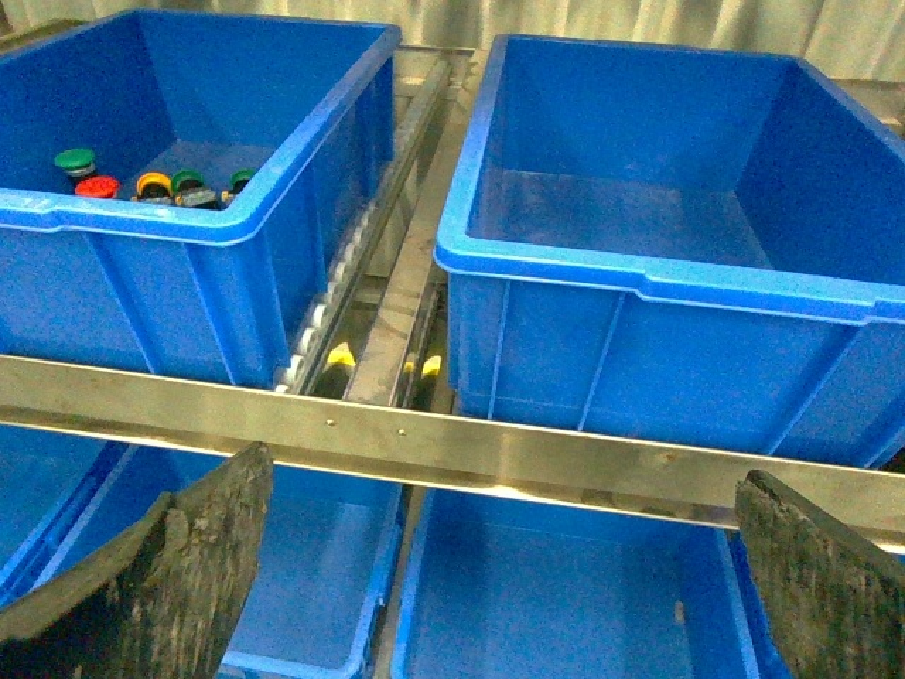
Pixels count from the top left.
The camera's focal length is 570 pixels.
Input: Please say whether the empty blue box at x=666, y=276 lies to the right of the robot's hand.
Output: Yes.
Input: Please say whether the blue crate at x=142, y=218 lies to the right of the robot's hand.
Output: No.
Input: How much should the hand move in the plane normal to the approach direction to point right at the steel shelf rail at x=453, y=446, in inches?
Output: Shift 0.3 inches to the left and 7.2 inches down.
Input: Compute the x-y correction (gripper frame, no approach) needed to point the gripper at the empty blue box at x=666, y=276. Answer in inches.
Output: To line the gripper up with the empty blue box at x=666, y=276 in its own frame, it should move 4.2 inches to the right and 1.9 inches down.
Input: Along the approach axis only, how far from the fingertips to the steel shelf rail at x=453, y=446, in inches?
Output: Estimated 8.8 inches.
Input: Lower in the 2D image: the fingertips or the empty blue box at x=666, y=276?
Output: The fingertips are lower in the 2D image.
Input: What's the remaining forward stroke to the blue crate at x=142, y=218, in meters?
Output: The blue crate at x=142, y=218: 0.243 meters.
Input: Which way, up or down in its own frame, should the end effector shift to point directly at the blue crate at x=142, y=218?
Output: For pointing at the blue crate at x=142, y=218, the required vertical shift in the tool frame is down.
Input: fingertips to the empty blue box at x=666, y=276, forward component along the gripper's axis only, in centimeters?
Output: Still 20.3 centimeters.
